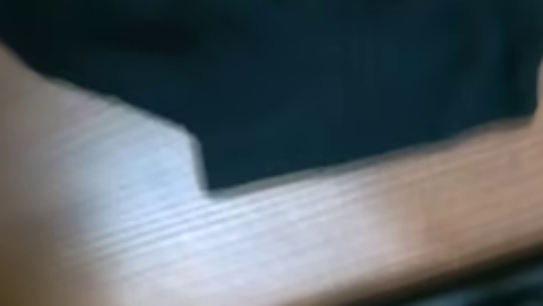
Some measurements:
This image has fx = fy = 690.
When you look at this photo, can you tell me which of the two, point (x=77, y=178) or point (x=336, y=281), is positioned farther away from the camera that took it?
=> point (x=336, y=281)
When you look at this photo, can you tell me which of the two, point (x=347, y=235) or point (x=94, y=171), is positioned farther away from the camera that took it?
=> point (x=347, y=235)
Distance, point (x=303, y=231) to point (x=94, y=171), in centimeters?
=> 10.8
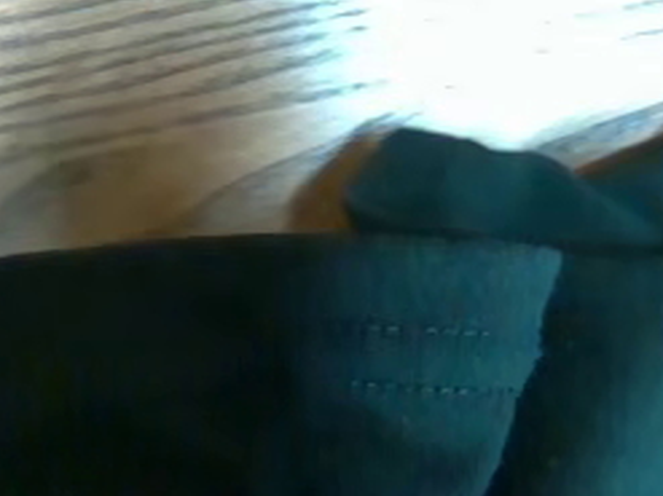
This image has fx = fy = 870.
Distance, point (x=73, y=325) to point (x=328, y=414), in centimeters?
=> 5.2
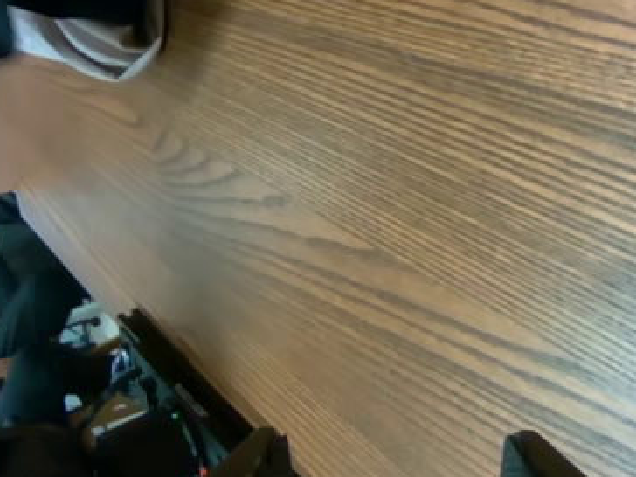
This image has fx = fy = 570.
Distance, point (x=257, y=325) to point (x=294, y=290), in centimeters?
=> 6.1
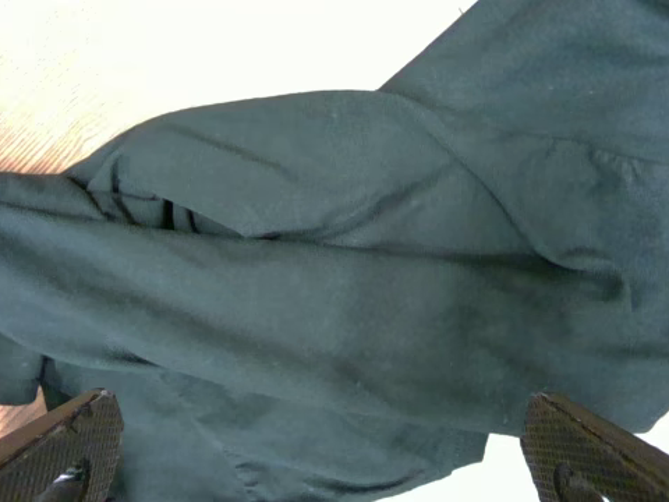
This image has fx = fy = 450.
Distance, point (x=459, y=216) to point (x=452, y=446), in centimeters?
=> 15.2
